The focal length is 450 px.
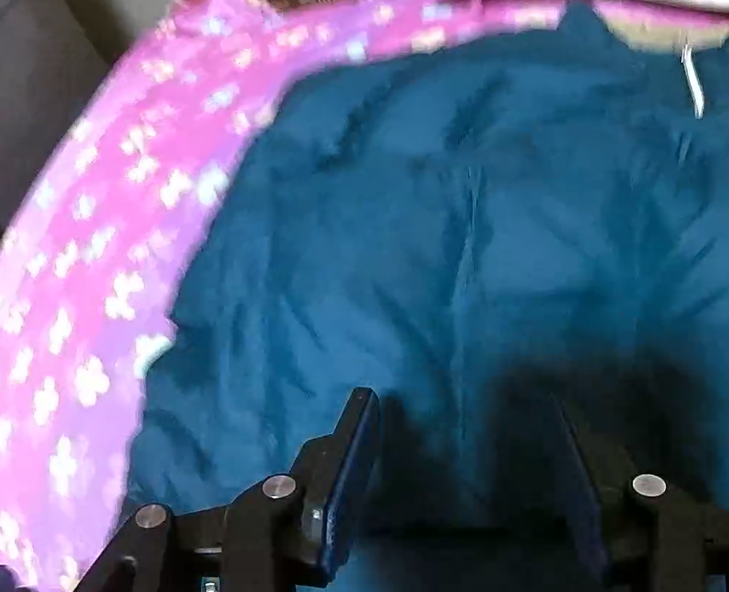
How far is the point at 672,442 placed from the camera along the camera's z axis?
114mm

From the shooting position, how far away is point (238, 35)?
54.1 cm

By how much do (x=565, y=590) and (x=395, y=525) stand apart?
0.209ft

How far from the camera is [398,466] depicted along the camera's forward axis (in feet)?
0.484

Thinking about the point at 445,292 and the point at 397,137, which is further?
the point at 397,137

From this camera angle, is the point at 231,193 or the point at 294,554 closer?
the point at 294,554

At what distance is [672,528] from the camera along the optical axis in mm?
53

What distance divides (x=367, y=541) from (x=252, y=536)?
3.71 inches

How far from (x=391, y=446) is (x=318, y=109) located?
0.188 m

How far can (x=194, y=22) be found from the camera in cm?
60.9

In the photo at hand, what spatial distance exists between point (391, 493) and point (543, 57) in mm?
276

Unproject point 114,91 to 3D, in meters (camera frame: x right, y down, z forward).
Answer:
(-0.394, -0.296, 0.549)

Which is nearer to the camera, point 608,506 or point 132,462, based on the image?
point 608,506

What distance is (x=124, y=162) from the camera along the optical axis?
44.4cm

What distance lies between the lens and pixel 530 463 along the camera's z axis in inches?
5.19

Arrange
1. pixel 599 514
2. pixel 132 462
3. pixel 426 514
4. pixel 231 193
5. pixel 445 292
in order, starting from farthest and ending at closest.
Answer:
pixel 231 193 > pixel 132 462 > pixel 445 292 > pixel 426 514 > pixel 599 514

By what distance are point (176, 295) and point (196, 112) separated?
0.304 meters

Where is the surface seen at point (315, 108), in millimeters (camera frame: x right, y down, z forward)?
(-32, -107, 243)

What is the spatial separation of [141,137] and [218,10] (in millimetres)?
312

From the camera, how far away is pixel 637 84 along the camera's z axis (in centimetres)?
22.2

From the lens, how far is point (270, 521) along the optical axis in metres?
0.071

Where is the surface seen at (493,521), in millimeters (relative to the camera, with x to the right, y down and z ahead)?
(40, 76, 131)

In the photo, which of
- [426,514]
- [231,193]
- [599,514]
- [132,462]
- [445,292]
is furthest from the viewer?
[231,193]
